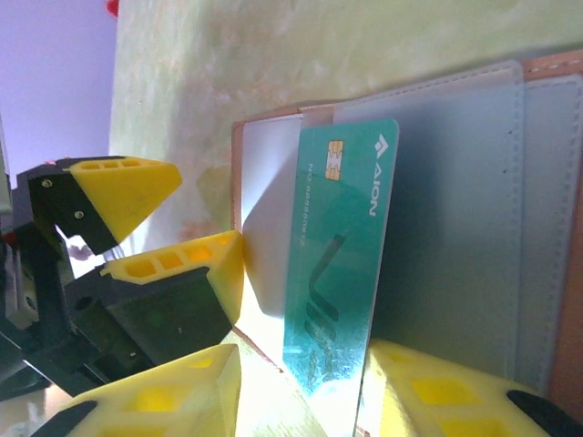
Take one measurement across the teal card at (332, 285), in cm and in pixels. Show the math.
Real size ≈ 8.9 cm
Endpoints: (318, 418), (350, 123)
Size in pixels = sqrt((350 - 318)^2 + (418 - 123)^2) = 297 px
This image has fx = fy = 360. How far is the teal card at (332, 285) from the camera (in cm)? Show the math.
Distance = focal length * real size / size in pixels = 360 * 8.9 / 297 = 10.8 cm
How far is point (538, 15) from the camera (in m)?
0.076
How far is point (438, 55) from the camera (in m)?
0.095
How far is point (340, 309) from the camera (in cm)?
10.0
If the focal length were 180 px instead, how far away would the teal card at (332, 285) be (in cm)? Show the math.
Distance = focal length * real size / size in pixels = 180 * 8.9 / 297 = 5.4 cm
